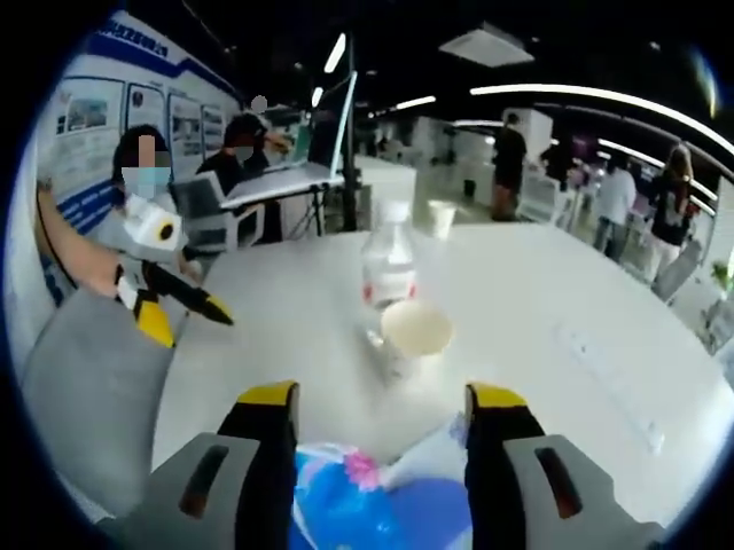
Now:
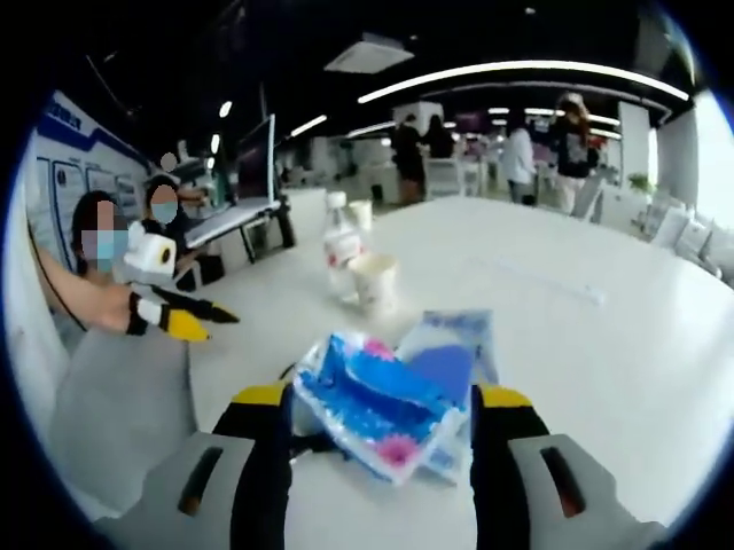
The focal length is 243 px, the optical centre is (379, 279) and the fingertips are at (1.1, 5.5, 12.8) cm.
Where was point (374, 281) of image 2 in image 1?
[406, 358]
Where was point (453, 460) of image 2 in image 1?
out of view
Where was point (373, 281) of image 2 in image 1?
[405, 358]
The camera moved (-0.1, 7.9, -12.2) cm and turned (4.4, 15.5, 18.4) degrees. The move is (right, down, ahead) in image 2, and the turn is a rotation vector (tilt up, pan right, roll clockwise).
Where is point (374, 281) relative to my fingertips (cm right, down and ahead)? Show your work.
Match in image 1: (406, 358)
Lens distortion: small
Corrected for the turn = (406, 358) rotated by (-4.4, -15.5, -18.4) degrees = (368, 376)
Parallax in y = 376 - 281 = 95 px
Pixels from centre = 376 - 279 = 97 px
Depth = (focal length · move down - pixels from centre · move ahead) / parallax = (243 · 7.9 - 97 · (-12.2)) / 95 = (1919.7 - (-1183.4)) / 95 = 3103.1 / 95 = 32.7 cm
Right of the camera = (x - centre x) · depth / focal length = (374 - 379) · 32.7 / 243 = -0.7 cm
Down from the camera = (y - centre y) · depth / focal length = (281 - 279) · 32.7 / 243 = 0.3 cm
Offset = (right, down, depth) - fingertips = (-0.7, 0.3, 32.7) - (1.1, 5.5, 12.8) = (-1.8, -5.2, 19.9) cm
Would the fingertips close on that exact spot? no
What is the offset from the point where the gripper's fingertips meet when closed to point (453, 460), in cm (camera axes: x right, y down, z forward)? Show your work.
Match in image 1: out of view, so can't triangulate
Depth by eye ≈ 15.3 cm
Right of the camera ≈ 6.2 cm
Down from the camera ≈ 14.9 cm
Offset = (right, down, depth) - fingertips = (6.2, 14.9, 15.3) - (1.1, 5.5, 12.8) = (5.1, 9.4, 2.5) cm
Would the fingertips close on that exact spot? no
